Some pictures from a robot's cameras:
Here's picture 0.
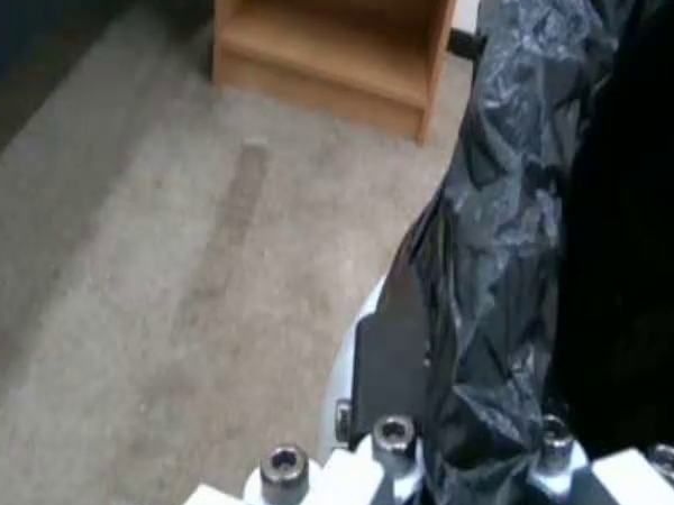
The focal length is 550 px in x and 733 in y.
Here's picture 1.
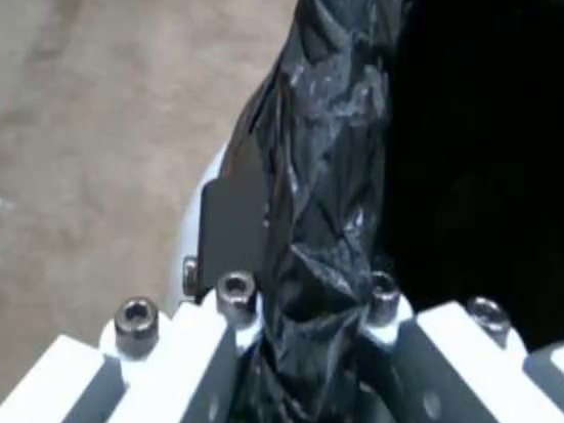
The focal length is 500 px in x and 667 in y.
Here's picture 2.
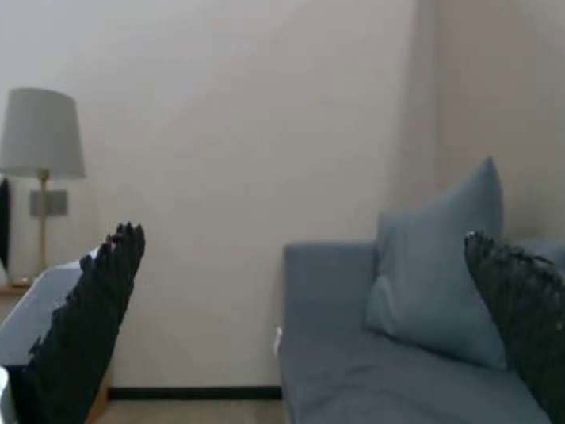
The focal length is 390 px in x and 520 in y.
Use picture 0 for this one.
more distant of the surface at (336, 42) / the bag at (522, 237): surface at (336, 42)
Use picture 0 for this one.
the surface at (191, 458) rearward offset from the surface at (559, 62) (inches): 17
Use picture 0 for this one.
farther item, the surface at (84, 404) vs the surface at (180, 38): surface at (180, 38)
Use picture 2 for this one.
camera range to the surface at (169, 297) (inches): 71
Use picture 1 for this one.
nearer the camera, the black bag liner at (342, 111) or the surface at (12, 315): black bag liner at (342, 111)
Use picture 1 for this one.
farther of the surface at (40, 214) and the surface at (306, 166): surface at (40, 214)
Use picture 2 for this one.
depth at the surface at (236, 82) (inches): 74
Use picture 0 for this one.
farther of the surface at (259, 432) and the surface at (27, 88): surface at (27, 88)
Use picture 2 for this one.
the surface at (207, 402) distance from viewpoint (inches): 70
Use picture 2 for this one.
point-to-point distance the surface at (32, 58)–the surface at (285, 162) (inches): 49
